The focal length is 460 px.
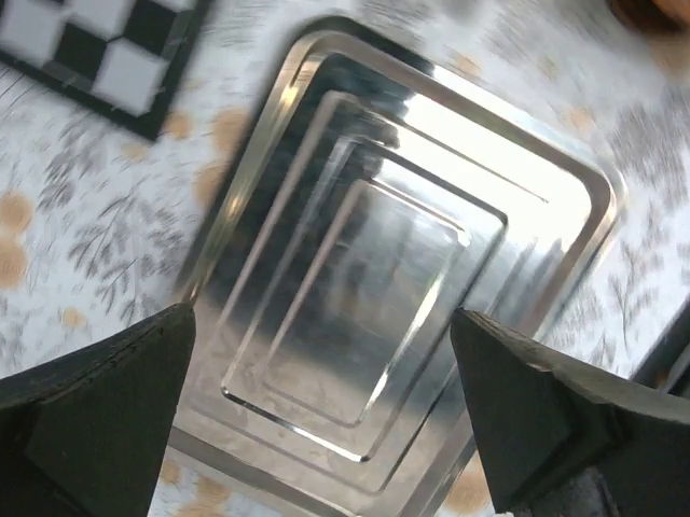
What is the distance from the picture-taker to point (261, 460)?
14.45 inches

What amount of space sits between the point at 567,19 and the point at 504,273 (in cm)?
17.6

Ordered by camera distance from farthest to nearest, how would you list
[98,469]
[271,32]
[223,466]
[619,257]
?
[223,466] > [619,257] > [271,32] > [98,469]

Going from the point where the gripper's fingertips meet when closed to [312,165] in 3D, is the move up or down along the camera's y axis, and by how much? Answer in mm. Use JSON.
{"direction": "up", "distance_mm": 87}

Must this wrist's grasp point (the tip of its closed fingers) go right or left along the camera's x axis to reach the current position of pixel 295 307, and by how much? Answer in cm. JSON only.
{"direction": "left", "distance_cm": 3.0}

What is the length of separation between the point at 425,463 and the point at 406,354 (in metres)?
0.093

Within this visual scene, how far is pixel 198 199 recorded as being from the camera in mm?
334

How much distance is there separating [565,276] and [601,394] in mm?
288

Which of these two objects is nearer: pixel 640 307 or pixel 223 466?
pixel 640 307

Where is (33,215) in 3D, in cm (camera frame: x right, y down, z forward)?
(-23.3, -3.2, 33.7)

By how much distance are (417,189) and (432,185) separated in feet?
0.036

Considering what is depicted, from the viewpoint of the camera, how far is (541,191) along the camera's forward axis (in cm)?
33.2

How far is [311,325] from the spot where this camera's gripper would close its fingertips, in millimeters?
203

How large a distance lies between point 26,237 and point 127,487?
0.315 meters

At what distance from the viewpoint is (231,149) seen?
0.328 m

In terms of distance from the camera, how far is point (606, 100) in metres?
0.321

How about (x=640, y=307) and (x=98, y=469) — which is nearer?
(x=98, y=469)

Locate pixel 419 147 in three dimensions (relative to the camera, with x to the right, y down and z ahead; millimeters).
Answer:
(52, -78, 327)

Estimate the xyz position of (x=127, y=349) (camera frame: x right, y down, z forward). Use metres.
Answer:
(-0.049, 0.020, 0.101)

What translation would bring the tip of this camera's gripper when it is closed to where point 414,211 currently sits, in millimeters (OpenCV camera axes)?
(57, -54, 186)

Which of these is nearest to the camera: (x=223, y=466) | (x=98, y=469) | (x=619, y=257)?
(x=98, y=469)

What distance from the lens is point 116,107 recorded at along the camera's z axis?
1.000 feet

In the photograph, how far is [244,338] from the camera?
35.0cm

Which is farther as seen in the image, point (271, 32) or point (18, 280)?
point (18, 280)

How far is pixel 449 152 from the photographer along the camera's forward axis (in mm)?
328

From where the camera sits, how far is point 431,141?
32.7cm
